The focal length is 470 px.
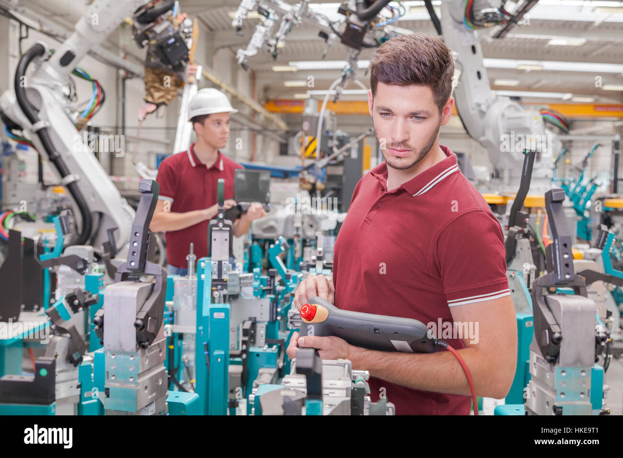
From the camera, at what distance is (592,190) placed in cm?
579

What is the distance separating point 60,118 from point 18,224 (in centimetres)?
271

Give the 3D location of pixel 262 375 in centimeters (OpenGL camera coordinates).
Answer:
(-16, -49, -156)

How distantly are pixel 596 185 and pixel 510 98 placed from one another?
1912mm

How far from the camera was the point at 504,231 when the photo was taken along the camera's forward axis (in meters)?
3.08

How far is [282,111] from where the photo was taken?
819 inches

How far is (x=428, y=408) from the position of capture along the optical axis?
123cm

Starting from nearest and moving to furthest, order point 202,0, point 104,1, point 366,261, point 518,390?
point 366,261, point 518,390, point 104,1, point 202,0

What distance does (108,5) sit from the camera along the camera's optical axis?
3.96m

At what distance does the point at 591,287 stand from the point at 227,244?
2.10 meters

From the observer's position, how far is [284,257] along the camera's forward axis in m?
6.02

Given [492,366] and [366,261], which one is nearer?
[492,366]

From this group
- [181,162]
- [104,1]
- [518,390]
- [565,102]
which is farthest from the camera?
[565,102]

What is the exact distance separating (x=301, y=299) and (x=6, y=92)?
13.9 feet

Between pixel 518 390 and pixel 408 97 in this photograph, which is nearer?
pixel 408 97

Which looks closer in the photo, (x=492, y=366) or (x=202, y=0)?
(x=492, y=366)

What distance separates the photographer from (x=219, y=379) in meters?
2.31

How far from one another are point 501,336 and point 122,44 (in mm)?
10802

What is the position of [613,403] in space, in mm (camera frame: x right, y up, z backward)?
(2243, -1297, -3467)

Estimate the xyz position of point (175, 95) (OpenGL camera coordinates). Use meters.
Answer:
(-1.36, 1.33, -4.65)

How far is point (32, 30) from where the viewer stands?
7.69 metres

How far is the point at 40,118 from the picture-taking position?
4.17 metres

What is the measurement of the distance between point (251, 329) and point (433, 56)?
5.78ft
